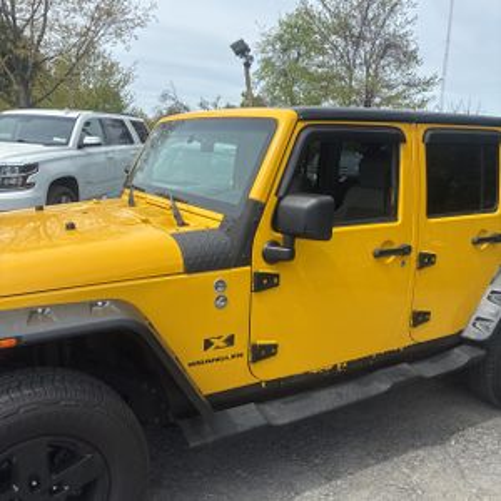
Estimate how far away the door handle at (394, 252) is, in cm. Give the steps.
Opposite edges: (373, 253), (411, 249)
True size ≈ 19.5 cm
Apparent size = √((411 − 373)² + (253 − 249)²) = 38 px
Focal length ≈ 500 px
Depth = focal length × true size / apparent size = 500 × 19.5 / 38 = 256.6 cm
